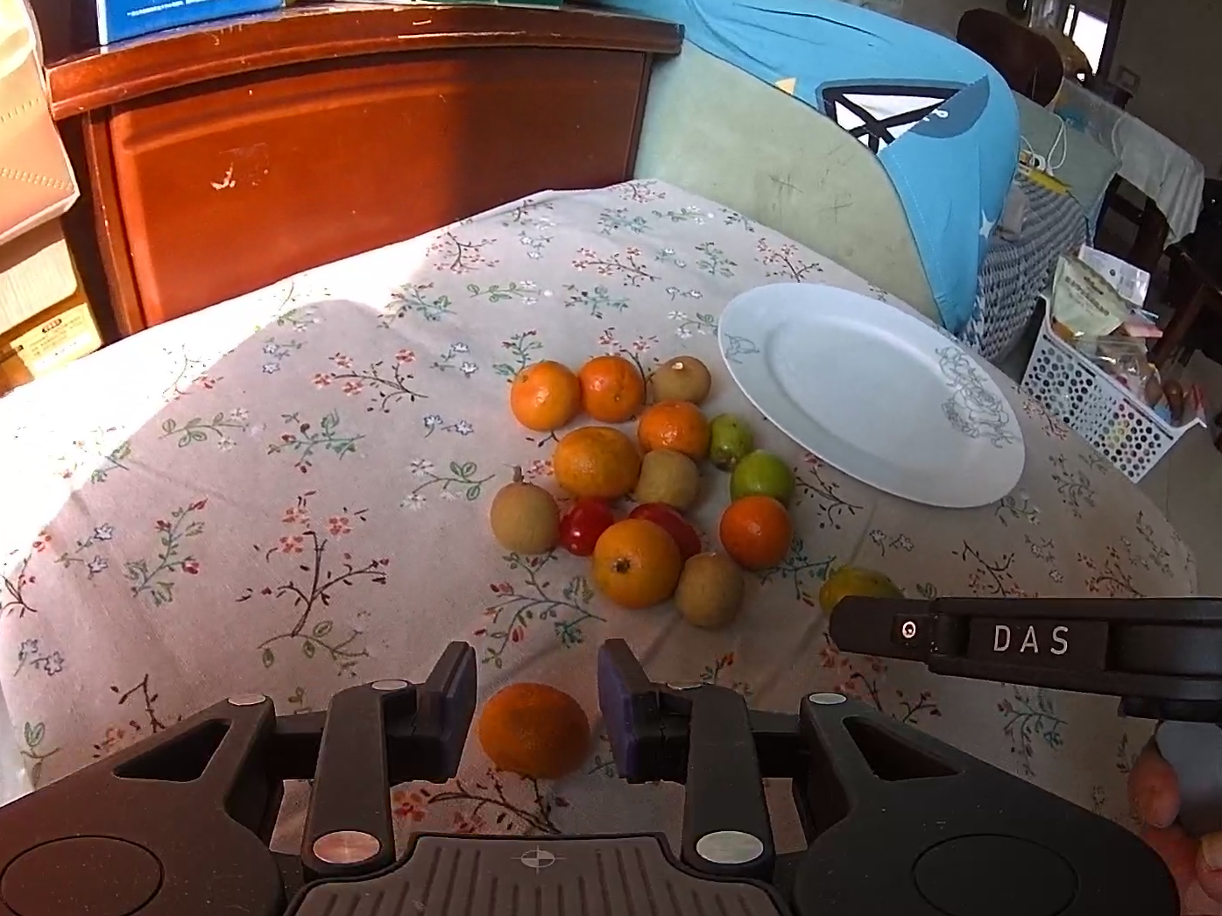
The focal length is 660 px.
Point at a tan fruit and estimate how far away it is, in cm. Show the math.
Position in the image: (711, 583)
Opposite edges: (700, 627), (721, 555)
Span in pixels = sqrt((721 - 700)**2 + (627 - 555)**2) = 75 px
Actual span ~ 2.7 cm
Distance = focal length * actual span / span in pixels = 660 * 2.7 / 75 = 23.8 cm
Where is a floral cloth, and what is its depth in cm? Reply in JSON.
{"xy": [249, 496], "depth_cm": 25.3}
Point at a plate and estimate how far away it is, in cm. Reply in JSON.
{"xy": [862, 382], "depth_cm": 35.7}
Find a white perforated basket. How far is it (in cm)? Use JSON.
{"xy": [1066, 382], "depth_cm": 96.7}
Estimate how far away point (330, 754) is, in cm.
8.0
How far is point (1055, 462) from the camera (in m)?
0.331
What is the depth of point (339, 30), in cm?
29.1
